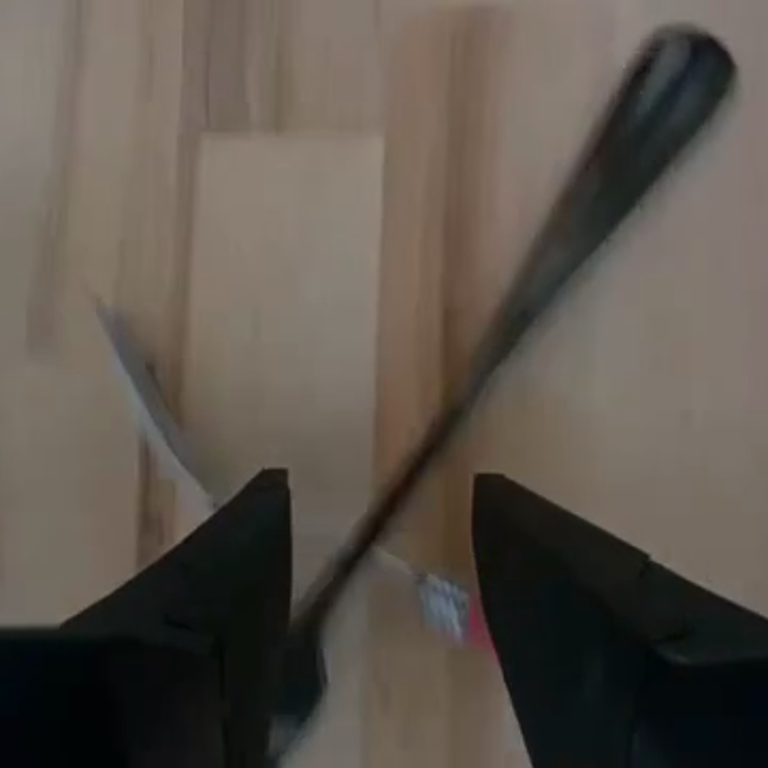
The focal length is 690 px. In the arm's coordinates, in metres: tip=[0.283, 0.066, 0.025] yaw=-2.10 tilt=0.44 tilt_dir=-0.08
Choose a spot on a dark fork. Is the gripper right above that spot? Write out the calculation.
Dark fork: pixel (536, 272)
Where the gripper would land: (421, 491)
Offset right in the picture ≈ 0.023 m
Offset up in the picture ≈ 0.045 m
Picture right, in the arm's axes = (cos(yaw), sin(yaw)) = (cos(-2.10), sin(-2.10)) = (-0.505, -0.863)
Picture up, in the arm's axes = (-sin(yaw), cos(yaw)) = (0.863, -0.505)
Move = offset right × picture right + offset up × picture up = 0.023 × (-0.505, -0.863) + 0.045 × (0.863, -0.505) = (0.027, -0.043) m
Target = tip + move = (0.283, 0.066) + (0.027, -0.043) = (0.310, 0.023) m
Distance to move = √(0.027² + (-0.043)²) = 0.051 m
Lined up (within 0.02 m)? 0.051 ≥ 0.02, so no
